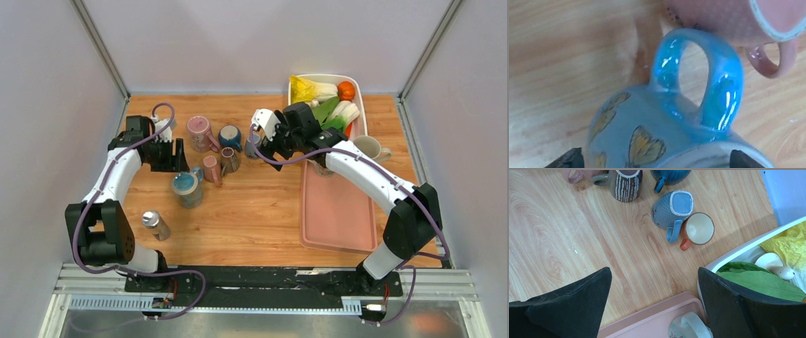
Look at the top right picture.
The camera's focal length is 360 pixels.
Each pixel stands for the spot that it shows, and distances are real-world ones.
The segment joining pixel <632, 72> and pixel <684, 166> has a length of 12 centimeters.
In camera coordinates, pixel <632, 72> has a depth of 25 centimeters.
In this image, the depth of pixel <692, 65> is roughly 26 centimeters.
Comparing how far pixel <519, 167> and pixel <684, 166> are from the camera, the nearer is pixel <684, 166>.
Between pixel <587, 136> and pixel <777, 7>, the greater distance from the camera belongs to pixel <587, 136>.
